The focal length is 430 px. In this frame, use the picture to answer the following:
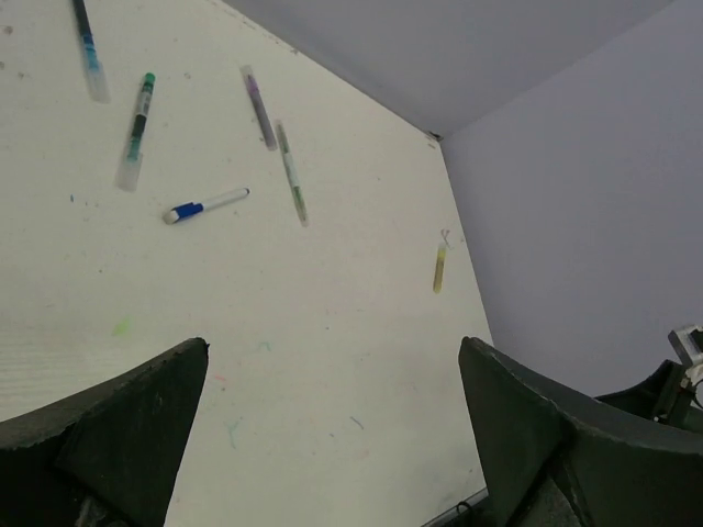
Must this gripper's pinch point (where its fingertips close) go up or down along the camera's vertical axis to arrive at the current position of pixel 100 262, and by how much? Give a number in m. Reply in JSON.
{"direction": "up", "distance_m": 0.028}

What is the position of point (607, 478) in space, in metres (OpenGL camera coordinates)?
(0.037, -0.032, -0.064)

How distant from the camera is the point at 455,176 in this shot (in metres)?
1.018

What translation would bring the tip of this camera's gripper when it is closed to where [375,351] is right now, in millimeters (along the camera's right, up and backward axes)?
(30, -88, -420)

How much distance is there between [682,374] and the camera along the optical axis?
1.313ft

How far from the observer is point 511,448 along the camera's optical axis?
0.101m

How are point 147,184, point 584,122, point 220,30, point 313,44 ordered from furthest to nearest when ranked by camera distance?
point 584,122 > point 313,44 > point 220,30 > point 147,184

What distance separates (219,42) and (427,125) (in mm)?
561

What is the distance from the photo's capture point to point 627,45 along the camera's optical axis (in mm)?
811

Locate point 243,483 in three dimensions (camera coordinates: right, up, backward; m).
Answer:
(-0.101, -0.190, -0.372)

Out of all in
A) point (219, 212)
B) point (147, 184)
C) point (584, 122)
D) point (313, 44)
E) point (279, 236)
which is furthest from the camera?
point (584, 122)

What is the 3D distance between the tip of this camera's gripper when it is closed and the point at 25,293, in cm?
27.2

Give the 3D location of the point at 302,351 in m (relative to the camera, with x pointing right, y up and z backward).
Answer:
(-0.062, -0.094, -0.473)

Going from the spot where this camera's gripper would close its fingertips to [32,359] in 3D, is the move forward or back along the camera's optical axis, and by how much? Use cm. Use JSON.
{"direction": "forward", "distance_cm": 14.1}

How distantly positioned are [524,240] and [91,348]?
0.803 m

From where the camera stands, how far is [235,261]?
0.445 metres

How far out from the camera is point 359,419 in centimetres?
50.5

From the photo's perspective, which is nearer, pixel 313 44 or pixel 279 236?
pixel 279 236

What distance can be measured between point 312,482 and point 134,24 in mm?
509

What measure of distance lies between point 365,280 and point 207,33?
0.375 m

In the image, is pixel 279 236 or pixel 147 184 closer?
pixel 147 184

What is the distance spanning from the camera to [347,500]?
0.452 meters

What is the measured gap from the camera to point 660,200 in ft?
2.452

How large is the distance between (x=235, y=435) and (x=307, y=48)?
611 mm

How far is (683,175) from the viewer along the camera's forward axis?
2.397 ft

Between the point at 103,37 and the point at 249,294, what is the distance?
28.9cm

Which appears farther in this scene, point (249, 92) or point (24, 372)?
point (249, 92)
